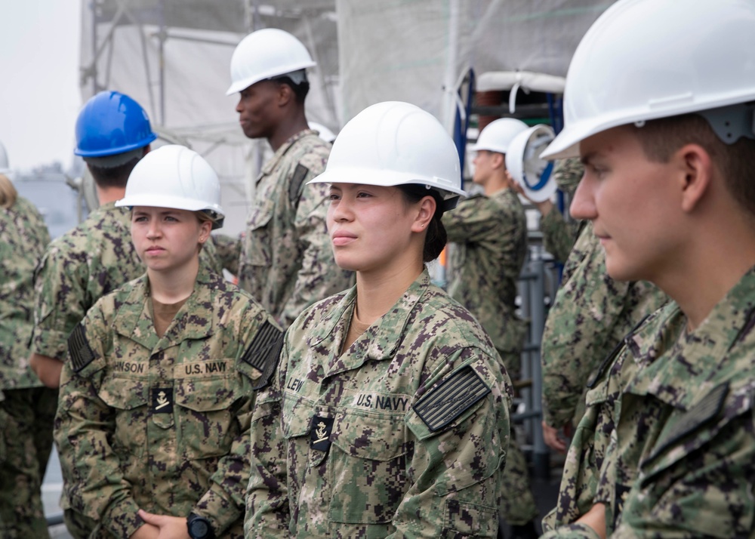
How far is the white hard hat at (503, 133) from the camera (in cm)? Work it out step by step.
Edges: (471, 149), (528, 127)
Physical size ≈ 39.2 cm
Size in the image = √((528 − 471)² + (149 − 127)²) = 61 px
Focal length ≈ 870 px
Distance from the camera = focal length × physical size / size in the image = 870 × 39.2 / 61 = 559.1 cm
